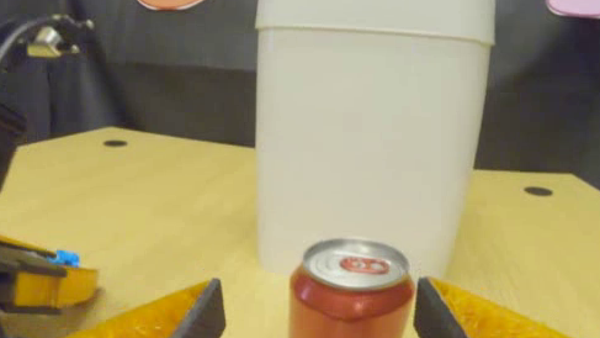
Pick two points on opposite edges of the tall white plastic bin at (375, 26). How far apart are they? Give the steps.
Real size ≈ 17.8 cm
Edge pixels: (258, 77), (485, 85)
Size in pixels = sqrt((485 - 258)^2 + (85 - 77)^2) = 227 px
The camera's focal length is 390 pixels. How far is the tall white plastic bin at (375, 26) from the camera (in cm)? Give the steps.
Depth = focal length * real size / size in pixels = 390 * 17.8 / 227 = 30.6 cm
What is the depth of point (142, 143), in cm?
82.1
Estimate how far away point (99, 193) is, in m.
0.489
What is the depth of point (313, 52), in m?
0.295
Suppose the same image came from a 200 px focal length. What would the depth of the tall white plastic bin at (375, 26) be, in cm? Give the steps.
Depth = focal length * real size / size in pixels = 200 * 17.8 / 227 = 15.7 cm
